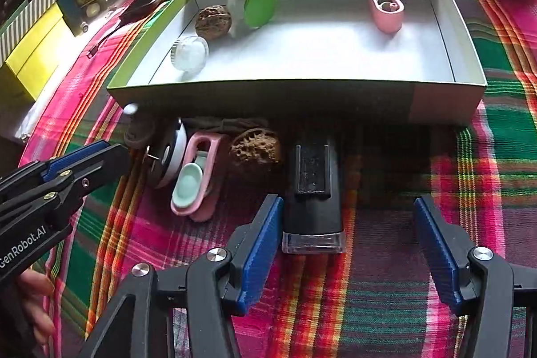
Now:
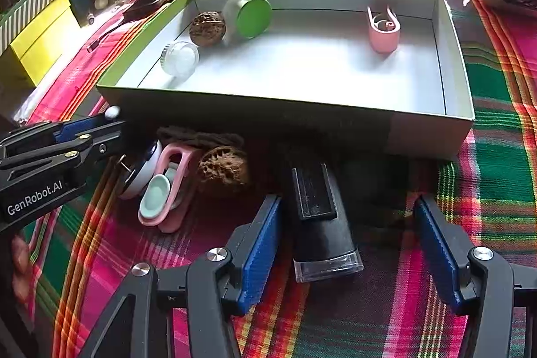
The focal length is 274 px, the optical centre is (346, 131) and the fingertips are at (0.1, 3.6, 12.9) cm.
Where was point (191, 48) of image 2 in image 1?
[200, 42]
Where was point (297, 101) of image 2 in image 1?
[313, 79]
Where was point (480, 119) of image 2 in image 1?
[488, 87]
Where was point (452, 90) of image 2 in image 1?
[460, 61]
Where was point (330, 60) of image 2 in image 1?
[339, 42]
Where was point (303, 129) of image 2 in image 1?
[326, 106]
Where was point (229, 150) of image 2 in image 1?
[260, 131]
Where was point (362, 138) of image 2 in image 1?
[383, 110]
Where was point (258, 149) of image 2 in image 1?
[283, 129]
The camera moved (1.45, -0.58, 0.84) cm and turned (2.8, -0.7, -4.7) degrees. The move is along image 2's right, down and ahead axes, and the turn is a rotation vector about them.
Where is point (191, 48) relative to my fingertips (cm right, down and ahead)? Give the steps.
Same point in image 1: (200, 42)
Lens distortion: too large to triangulate
Estimated depth ≈ 17.3 cm
Right of the camera ≈ -11.5 cm
Down from the camera ≈ -6.2 cm
Offset = (right, down, depth) − fingertips = (-11.5, -6.2, 17.3) − (0.1, 3.6, 12.9) = (-11.6, -9.8, 4.4) cm
Between the fingers? no
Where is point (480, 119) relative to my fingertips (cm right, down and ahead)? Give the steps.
Same point in image 1: (488, 87)
Lens distortion: too large to triangulate
Estimated depth ≈ 15.7 cm
Right of the camera ≈ 8.4 cm
Down from the camera ≈ -0.8 cm
Offset = (right, down, depth) − fingertips = (8.4, -0.8, 15.7) − (0.1, 3.6, 12.9) = (8.3, -4.4, 2.8) cm
Between the fingers? no
